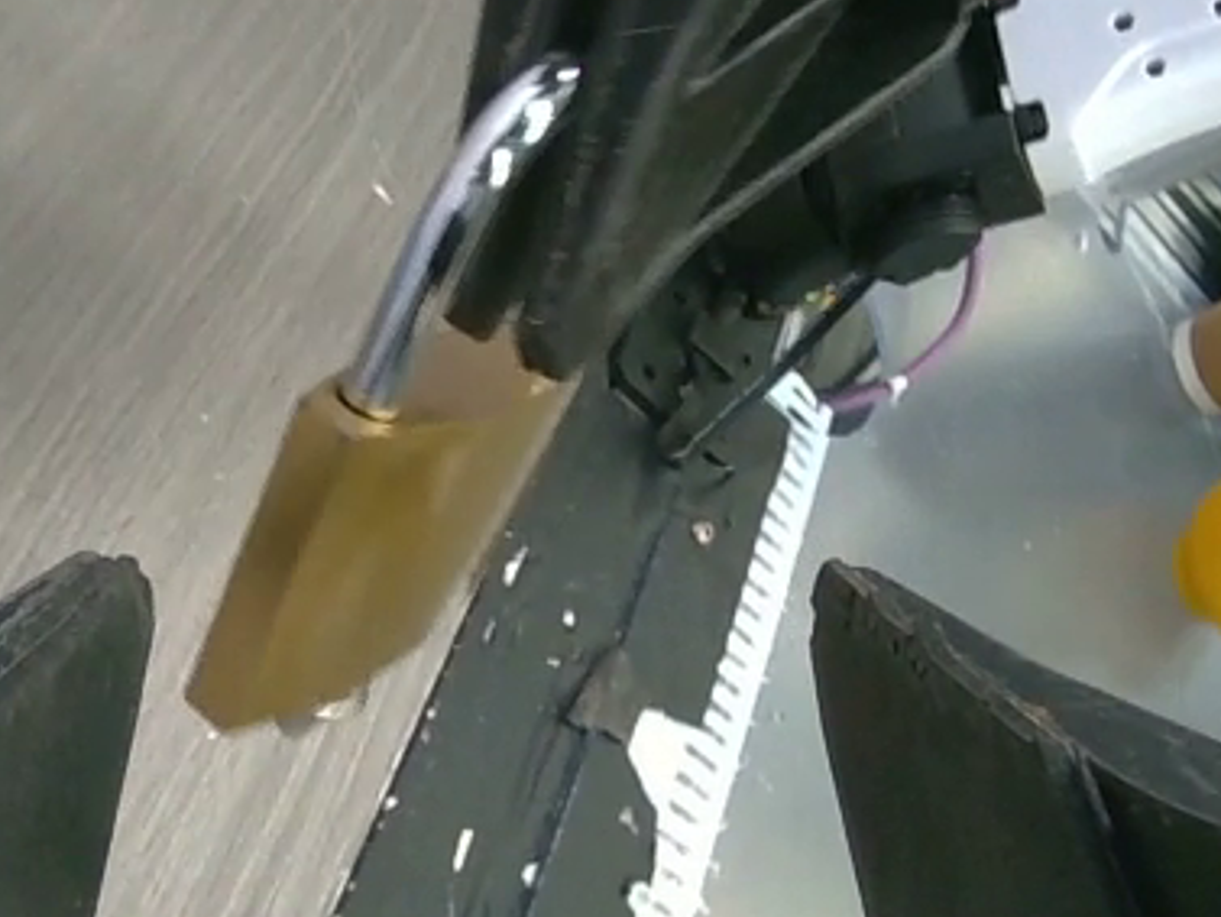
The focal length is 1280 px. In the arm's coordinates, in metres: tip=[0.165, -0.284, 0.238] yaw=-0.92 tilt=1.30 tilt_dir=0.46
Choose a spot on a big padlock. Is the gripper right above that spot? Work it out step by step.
Big padlock: at (409, 455)
Going straight down, the gripper lands at: (390, 609)
Offset right in the picture ≈ -0.009 m
Offset up in the picture ≈ 0.014 m
Picture right, in the arm's axes = (cos(yaw), sin(yaw)) = (cos(-0.92), sin(-0.92)) = (0.606, -0.796)
Picture up, in the arm's axes = (-sin(yaw), cos(yaw)) = (0.796, 0.606)
Move = offset right × picture right + offset up × picture up = -0.009 × (0.606, -0.796) + 0.014 × (0.796, 0.606) = (0.006, 0.016) m
New position = tip + move = (0.165, -0.284) + (0.006, 0.016) = (0.171, -0.268) m
Distance to move = √(0.006² + 0.016²) = 0.017 m
Lined up (within 0.02 m)? 0.017 < 0.02, so yes
